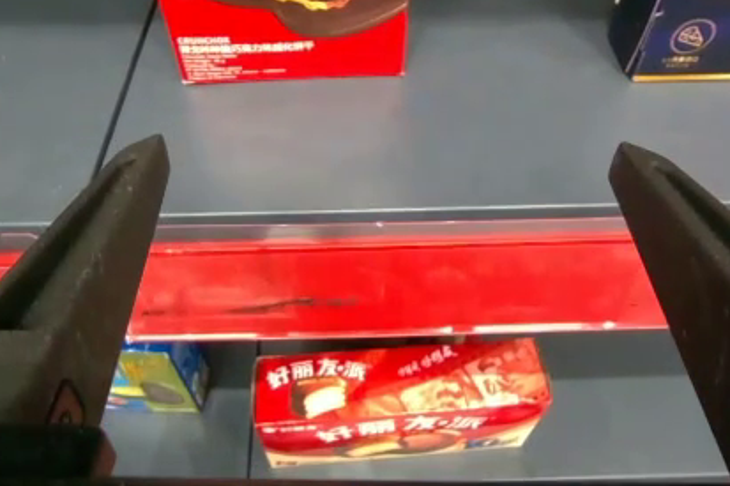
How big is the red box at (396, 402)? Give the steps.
Real size ~ 23.8 cm
Edges: (254, 413), (548, 391)
Size in the image = sqrt((548 - 254)**2 + (413 - 391)**2) = 295 px
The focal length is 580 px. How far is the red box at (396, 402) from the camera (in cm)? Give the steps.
Depth = focal length * real size / size in the image = 580 * 23.8 / 295 = 46.8 cm
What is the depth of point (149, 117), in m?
0.24
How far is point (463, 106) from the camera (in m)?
0.25
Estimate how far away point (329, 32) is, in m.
0.24
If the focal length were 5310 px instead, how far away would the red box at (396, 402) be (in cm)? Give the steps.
Depth = focal length * real size / size in the image = 5310 * 23.8 / 295 = 428.4 cm
